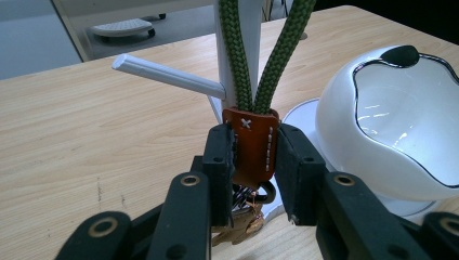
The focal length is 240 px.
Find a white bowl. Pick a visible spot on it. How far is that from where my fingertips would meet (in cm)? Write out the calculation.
Where the fingertips would meet: pixel (249, 145), depth: about 11.4 cm
White bowl: pixel (388, 114), depth: about 24.3 cm
Ahead = object depth - fingertip depth = 24.3 - 11.4 = 12.9 cm
Right of the fingertips: about 15.6 cm
Down from the fingertips: about -2.4 cm
Total distance = sqrt(ahead^2 + right^2 + down^2) = sqrt(12.9^2 + 15.6^2 + (-2.4)^2) = 20.4 cm
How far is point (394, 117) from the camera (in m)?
0.242
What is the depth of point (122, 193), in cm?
23.3
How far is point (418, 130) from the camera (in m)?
0.230
